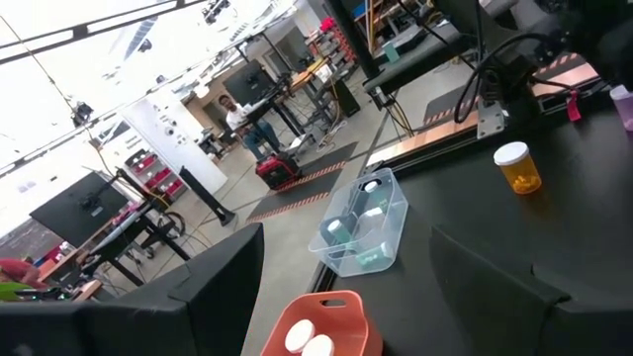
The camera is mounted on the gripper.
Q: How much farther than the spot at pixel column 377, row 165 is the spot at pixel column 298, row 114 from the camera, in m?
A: 4.4 m.
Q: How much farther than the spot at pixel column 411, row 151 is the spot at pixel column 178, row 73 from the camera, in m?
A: 4.1 m.
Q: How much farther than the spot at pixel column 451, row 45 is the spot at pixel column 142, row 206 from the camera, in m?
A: 2.0 m.
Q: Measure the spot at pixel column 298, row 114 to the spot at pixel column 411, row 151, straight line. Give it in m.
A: 4.6 m.
